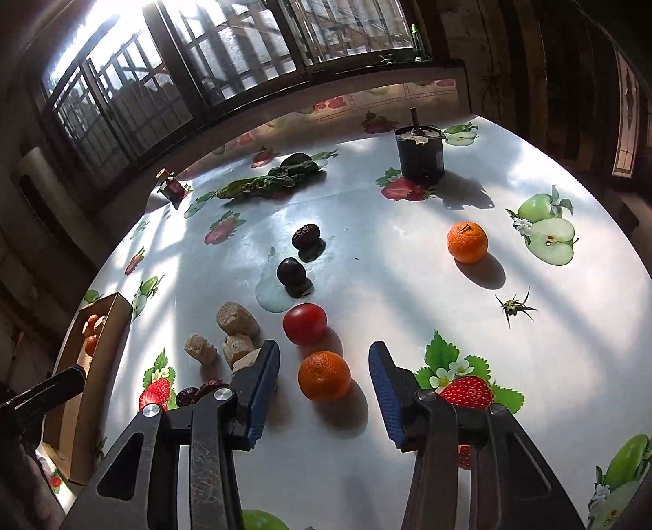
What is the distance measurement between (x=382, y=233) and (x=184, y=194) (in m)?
0.59

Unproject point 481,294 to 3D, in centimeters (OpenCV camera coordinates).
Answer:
(12.0, 1.0, 16.2)

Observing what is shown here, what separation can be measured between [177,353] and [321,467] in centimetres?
18.3

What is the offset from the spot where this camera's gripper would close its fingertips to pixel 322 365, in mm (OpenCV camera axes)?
(-1, 13, 14)

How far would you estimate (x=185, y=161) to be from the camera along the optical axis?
1.16 m

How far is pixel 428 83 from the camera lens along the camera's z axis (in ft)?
1.20

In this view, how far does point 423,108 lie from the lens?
406 mm

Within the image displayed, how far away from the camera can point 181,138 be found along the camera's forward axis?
1091mm

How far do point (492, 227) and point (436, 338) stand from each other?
0.13m

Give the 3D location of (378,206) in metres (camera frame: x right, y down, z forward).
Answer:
(0.063, -0.083, 0.266)

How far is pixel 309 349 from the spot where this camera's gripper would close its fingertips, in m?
0.06

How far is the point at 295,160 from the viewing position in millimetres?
366

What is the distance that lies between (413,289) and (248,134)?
1.859 feet

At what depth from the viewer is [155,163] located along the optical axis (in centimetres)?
115.3

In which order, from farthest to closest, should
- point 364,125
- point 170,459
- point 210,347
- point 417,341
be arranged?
point 364,125, point 210,347, point 417,341, point 170,459

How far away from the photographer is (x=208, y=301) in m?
0.25

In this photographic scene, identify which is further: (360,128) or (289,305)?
(360,128)

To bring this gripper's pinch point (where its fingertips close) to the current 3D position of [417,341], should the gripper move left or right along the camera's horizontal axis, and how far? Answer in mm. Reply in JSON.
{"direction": "right", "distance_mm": 64}

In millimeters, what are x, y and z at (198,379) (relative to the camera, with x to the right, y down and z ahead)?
(-111, 88, 193)

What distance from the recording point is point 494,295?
15.6 cm

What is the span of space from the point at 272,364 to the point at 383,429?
84 mm

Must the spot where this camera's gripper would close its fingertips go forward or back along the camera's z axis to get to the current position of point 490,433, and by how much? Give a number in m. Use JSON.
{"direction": "back", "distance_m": 0.077}

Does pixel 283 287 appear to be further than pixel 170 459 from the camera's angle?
Yes

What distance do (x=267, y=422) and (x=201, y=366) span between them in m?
0.09

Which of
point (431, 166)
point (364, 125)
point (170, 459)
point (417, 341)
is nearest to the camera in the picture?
point (170, 459)

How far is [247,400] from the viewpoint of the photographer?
0.07 metres

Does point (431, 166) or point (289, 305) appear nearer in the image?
point (289, 305)
